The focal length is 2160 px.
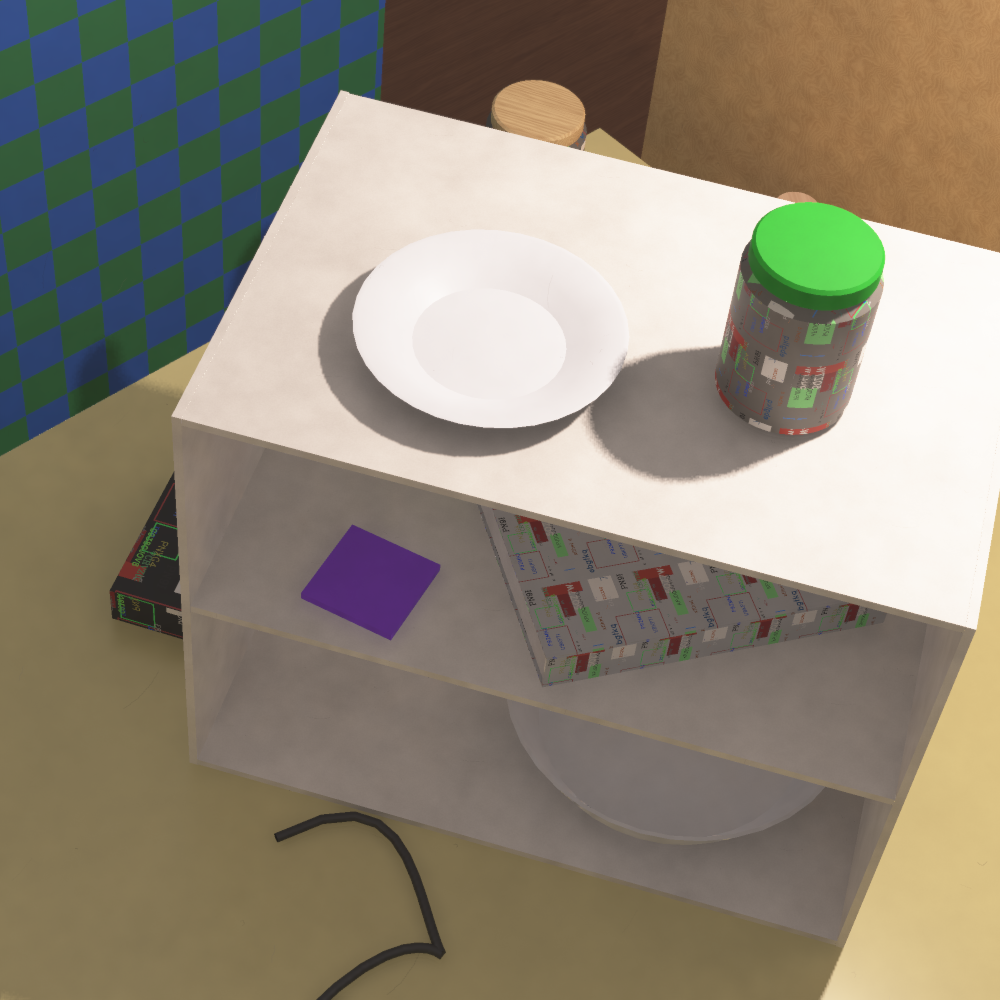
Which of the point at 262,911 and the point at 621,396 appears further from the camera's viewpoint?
the point at 262,911

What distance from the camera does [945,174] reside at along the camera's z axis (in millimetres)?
1751

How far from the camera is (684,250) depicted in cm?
132.6

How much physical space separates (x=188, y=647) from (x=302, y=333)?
237 mm

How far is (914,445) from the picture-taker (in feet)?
4.057

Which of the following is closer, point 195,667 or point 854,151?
point 195,667

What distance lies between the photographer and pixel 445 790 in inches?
57.79

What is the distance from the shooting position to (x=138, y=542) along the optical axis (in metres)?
1.548

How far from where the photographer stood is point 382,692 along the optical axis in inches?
59.67

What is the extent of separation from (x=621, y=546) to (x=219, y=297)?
0.978 m

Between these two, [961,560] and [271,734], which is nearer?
[961,560]

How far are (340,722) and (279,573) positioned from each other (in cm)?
17.8

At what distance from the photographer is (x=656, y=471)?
120.8 centimetres

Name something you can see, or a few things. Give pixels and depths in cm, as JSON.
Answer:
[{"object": "tile", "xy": [370, 582], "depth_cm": 135.2}]

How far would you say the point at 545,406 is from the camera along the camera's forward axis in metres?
1.214

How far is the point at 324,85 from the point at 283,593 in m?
0.916

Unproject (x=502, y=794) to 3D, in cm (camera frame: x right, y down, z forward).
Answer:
(0.2, 20.0, 147.0)

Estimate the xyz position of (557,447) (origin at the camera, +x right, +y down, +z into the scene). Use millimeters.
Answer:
(32, -29, 1213)
